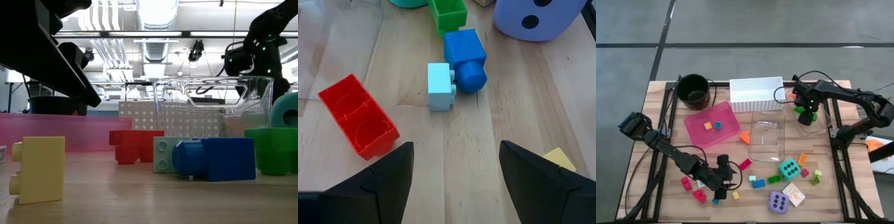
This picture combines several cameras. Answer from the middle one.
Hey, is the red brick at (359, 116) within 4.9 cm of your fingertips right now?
no
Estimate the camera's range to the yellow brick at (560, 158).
About 14.1 cm from the camera.
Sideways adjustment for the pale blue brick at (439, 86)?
I'd say 1.1 cm left.
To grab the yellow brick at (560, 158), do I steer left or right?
Right, that's it.
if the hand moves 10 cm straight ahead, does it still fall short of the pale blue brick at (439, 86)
no
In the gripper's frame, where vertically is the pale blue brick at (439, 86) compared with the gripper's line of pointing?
Moving 2.0 cm up aligns it.
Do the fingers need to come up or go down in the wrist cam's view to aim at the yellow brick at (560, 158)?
Down, in the image.
